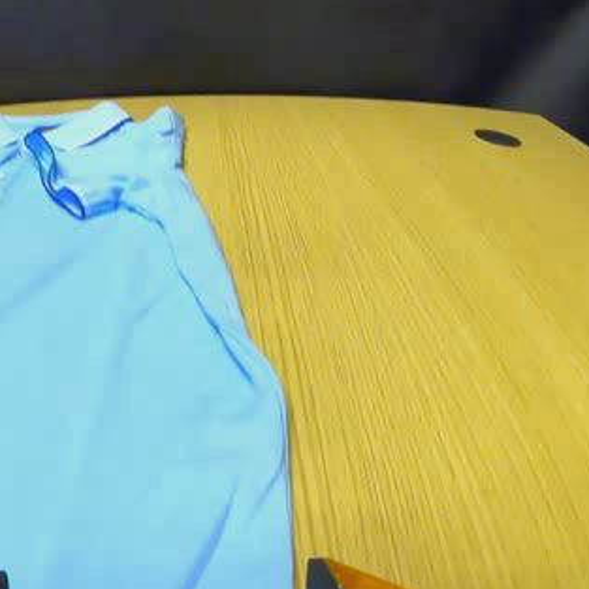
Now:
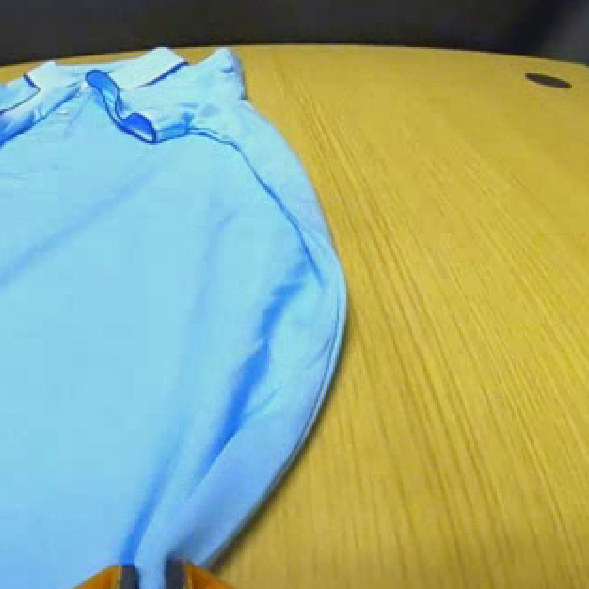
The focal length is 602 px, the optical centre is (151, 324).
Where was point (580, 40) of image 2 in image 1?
[538, 90]
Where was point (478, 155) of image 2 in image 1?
[408, 233]
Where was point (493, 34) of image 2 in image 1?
[451, 84]
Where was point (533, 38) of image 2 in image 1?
[490, 88]
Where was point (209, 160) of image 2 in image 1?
[134, 242]
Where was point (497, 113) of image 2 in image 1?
[437, 178]
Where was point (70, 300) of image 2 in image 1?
out of view
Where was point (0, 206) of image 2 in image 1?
out of view
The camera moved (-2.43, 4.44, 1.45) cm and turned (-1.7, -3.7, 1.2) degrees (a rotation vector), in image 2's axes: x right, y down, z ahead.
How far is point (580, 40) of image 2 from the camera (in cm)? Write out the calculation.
In image 1: (538, 90)
Lens distortion: too large to triangulate
Estimated depth ≈ 58.8 cm
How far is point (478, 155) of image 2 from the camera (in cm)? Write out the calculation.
In image 1: (408, 233)
Lens distortion: too large to triangulate
Estimated depth ≈ 34.6 cm
